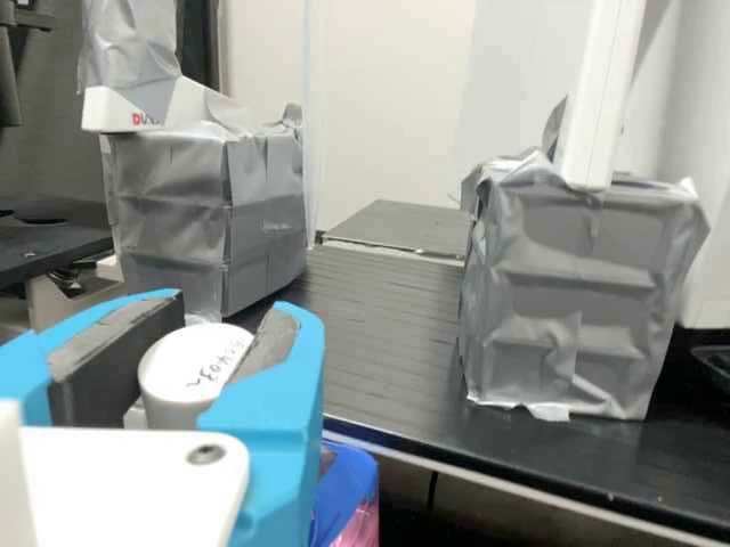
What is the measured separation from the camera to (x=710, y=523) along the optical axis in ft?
0.616

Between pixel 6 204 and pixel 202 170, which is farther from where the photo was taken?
pixel 6 204

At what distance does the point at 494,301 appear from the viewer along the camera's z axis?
23.5 cm

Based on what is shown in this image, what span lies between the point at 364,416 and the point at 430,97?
833 millimetres

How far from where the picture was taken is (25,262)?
33.2 centimetres

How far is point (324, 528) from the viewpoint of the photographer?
18.4cm

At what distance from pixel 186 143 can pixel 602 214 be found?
223 millimetres

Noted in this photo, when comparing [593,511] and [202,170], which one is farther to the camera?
[202,170]

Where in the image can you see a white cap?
[173,381]

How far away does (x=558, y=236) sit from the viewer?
22.2 cm

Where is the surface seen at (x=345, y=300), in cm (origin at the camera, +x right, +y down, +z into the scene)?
(-1.8, 2.0, 36.6)

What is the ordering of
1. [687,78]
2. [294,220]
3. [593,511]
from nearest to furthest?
[593,511], [687,78], [294,220]

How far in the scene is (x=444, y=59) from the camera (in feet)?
3.037

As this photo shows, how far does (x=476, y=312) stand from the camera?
0.810 feet

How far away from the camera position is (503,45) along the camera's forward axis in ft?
1.491

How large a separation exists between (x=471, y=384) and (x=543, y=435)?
1.60 inches

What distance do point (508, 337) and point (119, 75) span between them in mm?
258

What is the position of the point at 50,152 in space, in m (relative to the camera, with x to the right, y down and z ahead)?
(-0.597, -0.227, 0.942)
